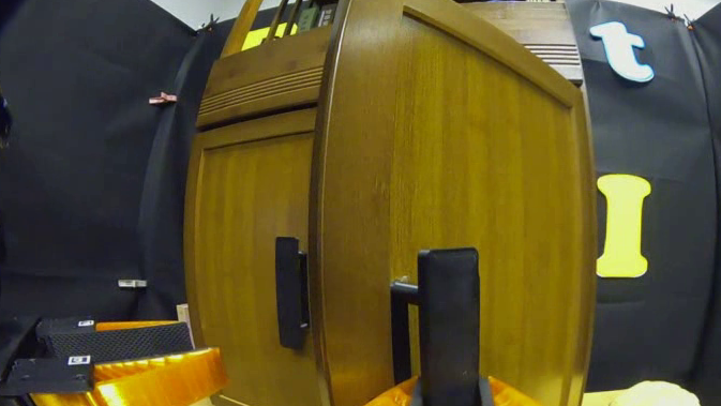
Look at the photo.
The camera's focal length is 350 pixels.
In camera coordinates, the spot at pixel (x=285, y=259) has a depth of 377 millimetres.
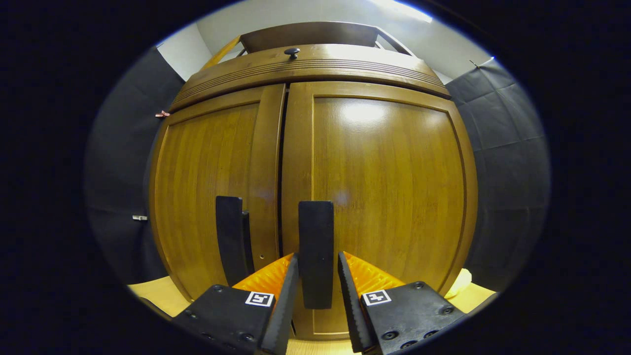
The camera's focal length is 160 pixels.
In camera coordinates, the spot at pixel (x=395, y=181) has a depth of 160 millimetres.
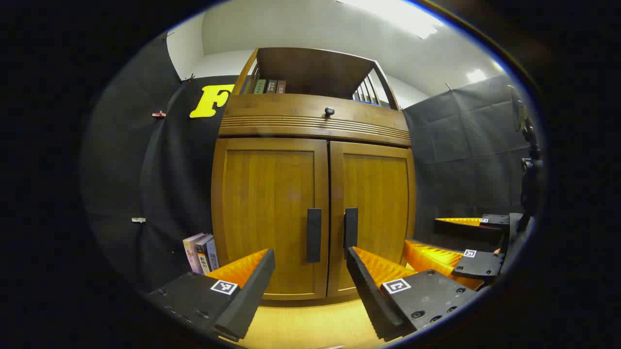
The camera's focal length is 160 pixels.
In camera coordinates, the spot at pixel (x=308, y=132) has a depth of 378 millimetres.
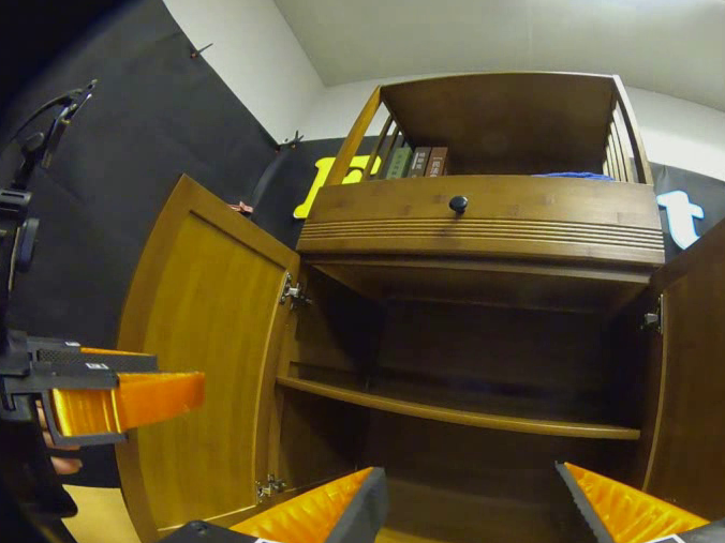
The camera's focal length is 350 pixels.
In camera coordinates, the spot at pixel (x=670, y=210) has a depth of 804 millimetres.
